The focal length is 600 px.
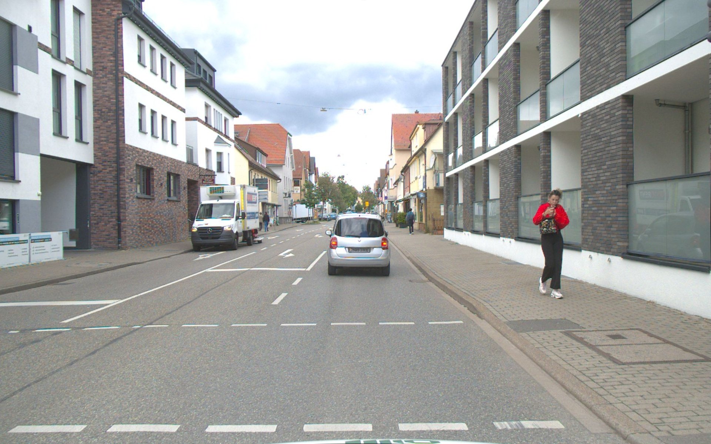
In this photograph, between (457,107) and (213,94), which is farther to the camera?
(213,94)

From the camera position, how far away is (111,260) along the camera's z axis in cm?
2086

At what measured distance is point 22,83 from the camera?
20.0 m

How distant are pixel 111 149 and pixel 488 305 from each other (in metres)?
21.0

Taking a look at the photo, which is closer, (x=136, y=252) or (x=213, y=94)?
(x=136, y=252)

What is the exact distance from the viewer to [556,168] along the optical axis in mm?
15018

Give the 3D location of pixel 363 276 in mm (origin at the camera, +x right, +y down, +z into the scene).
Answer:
(66, 1426, 15365)

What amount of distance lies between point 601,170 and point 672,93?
1.79 metres

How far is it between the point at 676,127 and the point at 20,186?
1925cm

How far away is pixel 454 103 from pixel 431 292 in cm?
1955

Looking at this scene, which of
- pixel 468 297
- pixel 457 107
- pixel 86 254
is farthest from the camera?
pixel 457 107

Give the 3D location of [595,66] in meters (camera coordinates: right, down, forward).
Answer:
(4.54, -2.82, 11.60)

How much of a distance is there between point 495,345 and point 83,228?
22770mm

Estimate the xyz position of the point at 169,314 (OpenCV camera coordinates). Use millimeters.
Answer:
(-3006, 1441, 9385)

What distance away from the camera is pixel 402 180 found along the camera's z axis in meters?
68.7

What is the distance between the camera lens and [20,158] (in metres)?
19.9

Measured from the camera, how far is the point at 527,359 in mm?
6212

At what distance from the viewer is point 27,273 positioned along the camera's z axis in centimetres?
1621

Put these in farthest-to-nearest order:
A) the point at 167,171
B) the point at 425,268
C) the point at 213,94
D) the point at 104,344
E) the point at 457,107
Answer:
the point at 213,94 > the point at 167,171 > the point at 457,107 > the point at 425,268 > the point at 104,344

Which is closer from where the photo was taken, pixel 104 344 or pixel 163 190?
pixel 104 344

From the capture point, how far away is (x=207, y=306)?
10289 mm

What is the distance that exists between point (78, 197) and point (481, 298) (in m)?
20.8

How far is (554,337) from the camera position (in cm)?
705
